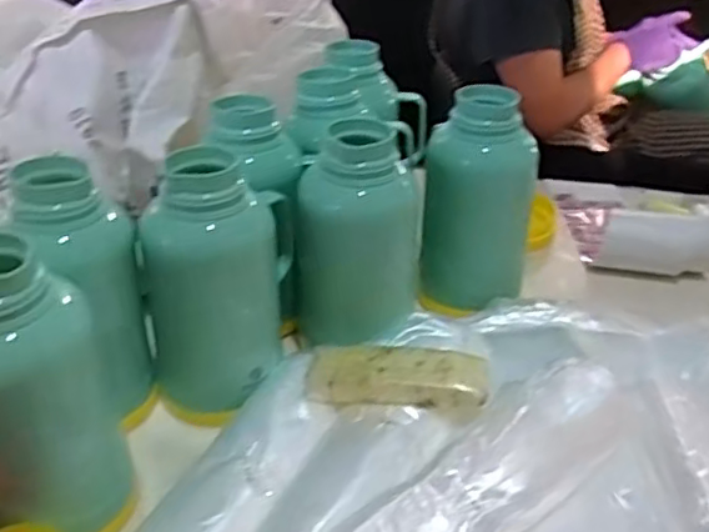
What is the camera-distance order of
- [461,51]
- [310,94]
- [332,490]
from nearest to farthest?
[332,490]
[310,94]
[461,51]

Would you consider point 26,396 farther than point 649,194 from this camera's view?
No

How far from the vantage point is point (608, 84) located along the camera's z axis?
1426 millimetres

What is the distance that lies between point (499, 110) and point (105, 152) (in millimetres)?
444

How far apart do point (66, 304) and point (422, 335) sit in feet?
1.189

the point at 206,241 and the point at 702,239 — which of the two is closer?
the point at 206,241

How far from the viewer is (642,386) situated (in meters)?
0.701

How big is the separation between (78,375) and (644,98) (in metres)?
1.564

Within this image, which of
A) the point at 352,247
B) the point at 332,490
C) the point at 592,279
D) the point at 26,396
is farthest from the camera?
the point at 592,279

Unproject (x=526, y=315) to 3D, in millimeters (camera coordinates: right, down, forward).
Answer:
(198, 57, 846)

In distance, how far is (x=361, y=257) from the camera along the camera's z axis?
79.9cm

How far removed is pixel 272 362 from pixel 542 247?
0.526 meters

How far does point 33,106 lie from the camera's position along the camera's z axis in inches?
33.61

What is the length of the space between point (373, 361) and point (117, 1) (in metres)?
0.603

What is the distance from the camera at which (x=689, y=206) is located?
1.147 metres

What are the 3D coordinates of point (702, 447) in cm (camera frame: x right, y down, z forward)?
(29.2, 15.3, 61.7)

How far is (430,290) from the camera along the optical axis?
0.937 meters

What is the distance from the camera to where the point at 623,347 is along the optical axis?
0.785 metres

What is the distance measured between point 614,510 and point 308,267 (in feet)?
1.267

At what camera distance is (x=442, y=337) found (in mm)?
779

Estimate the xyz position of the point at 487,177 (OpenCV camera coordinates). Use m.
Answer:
(0.156, -0.103, 0.859)

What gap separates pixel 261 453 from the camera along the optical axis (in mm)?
648
